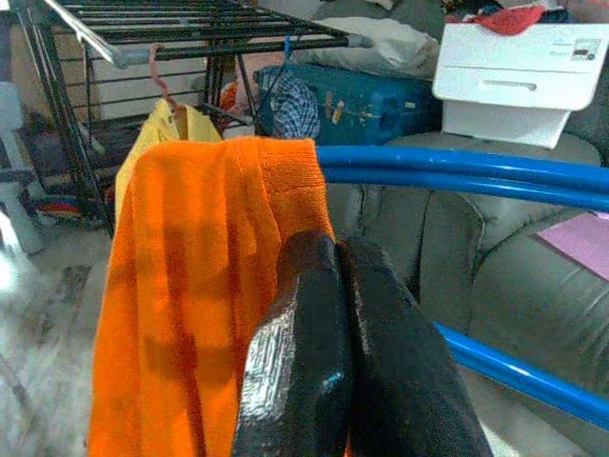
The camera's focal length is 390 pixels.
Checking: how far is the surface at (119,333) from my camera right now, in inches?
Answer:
5 inches
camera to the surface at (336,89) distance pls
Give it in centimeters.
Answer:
109 centimeters
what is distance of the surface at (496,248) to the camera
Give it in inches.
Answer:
33 inches
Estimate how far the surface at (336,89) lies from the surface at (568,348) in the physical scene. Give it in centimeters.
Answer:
84 centimeters
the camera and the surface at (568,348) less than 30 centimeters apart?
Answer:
no
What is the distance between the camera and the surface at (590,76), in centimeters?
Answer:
87 centimeters
